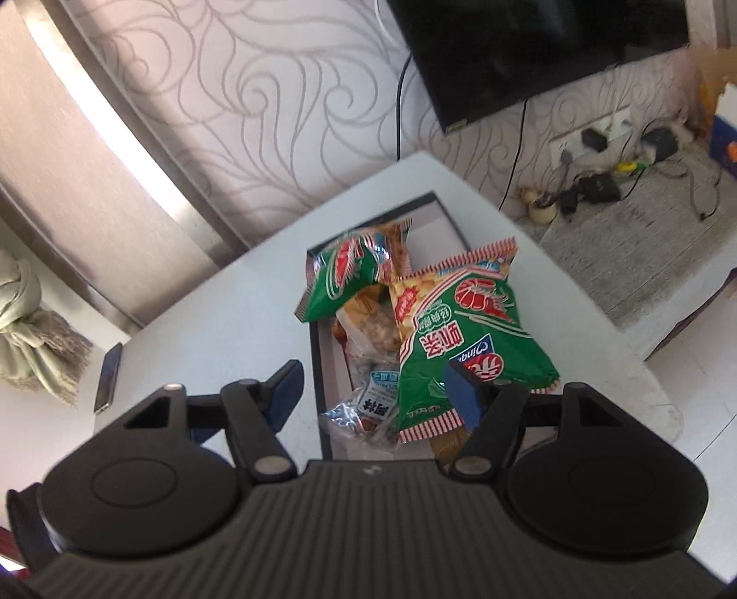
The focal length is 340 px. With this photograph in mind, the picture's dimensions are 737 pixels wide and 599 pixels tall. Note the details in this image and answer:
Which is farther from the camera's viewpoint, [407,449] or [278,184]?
[278,184]

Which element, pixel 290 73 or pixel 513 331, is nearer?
pixel 513 331

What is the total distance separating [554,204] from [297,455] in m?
0.830

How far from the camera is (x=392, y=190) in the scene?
48.4cm

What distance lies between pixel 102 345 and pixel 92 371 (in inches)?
4.37

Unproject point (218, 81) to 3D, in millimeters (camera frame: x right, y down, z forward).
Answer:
(-267, -348, 464)

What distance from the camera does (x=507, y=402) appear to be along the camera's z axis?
7.9cm

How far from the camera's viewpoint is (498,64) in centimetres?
49.0

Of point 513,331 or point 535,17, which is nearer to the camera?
point 513,331

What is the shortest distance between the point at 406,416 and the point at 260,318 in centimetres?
28.8

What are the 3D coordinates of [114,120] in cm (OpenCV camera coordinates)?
(-42.3, -26.8, 38.6)

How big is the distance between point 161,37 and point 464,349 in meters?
0.637

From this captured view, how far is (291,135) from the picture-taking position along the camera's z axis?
0.571 metres

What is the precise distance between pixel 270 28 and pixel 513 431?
62.2 cm

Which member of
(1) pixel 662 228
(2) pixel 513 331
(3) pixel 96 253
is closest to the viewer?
(2) pixel 513 331

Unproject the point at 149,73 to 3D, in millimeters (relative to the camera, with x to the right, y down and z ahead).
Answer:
(-388, -365, 406)

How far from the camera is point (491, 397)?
90mm

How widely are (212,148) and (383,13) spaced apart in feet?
1.292

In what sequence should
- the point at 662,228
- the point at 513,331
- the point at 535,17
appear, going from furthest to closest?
the point at 662,228 > the point at 535,17 > the point at 513,331

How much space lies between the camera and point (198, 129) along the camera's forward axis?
508 millimetres

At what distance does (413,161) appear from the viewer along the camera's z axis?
1.691ft

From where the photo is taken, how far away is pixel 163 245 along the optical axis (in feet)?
1.874

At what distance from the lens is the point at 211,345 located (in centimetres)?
44.2
